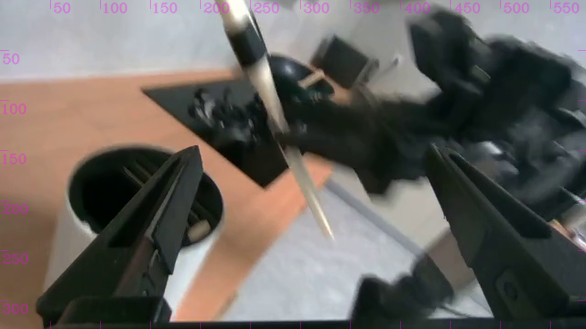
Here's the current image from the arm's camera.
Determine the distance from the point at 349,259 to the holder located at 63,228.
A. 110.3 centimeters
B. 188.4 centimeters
B. 188.4 centimeters
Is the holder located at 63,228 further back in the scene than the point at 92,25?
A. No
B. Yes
A. No
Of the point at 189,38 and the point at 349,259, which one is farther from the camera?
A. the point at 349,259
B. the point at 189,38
A. the point at 349,259
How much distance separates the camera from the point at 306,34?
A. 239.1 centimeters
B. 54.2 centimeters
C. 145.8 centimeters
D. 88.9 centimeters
C. 145.8 centimeters
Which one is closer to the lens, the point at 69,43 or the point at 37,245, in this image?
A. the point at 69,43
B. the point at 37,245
B. the point at 37,245
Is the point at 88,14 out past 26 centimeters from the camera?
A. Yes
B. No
A. Yes
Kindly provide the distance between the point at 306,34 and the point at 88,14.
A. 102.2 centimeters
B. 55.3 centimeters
A. 102.2 centimeters
